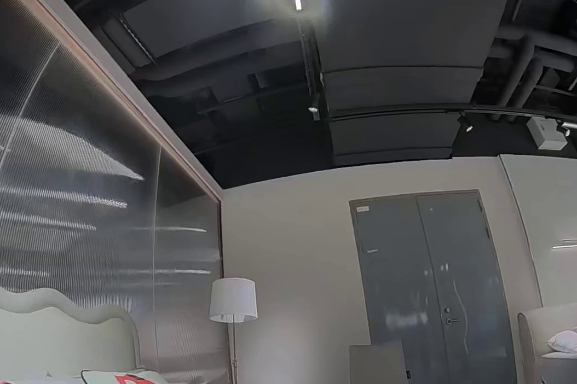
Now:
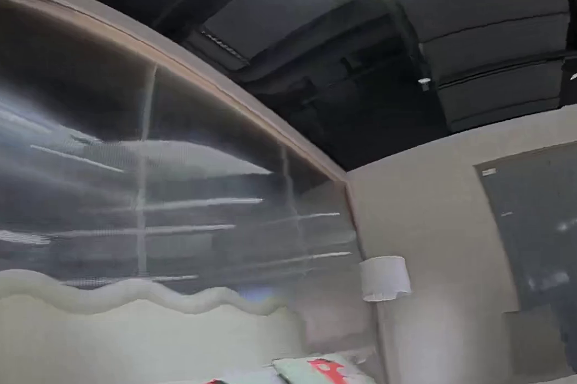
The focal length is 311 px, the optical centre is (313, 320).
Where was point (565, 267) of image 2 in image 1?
[425, 307]
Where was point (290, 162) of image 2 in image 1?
[162, 172]
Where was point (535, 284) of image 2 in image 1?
[392, 321]
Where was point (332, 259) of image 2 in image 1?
[192, 275]
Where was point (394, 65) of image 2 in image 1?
[299, 91]
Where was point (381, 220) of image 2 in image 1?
[247, 241]
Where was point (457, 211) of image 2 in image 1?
[324, 243]
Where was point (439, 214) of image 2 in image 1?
[305, 243]
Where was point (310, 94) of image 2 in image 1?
[209, 105]
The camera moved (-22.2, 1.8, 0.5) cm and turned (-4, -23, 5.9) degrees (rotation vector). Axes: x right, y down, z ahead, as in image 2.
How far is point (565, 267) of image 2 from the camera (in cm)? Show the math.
Same point in image 1: (425, 307)
Lens distortion: too large to triangulate
Depth by eye ≈ 218.8 cm
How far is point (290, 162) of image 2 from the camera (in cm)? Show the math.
Same point in image 1: (162, 172)
Lens distortion: too large to triangulate
Depth by eye ≈ 231.1 cm
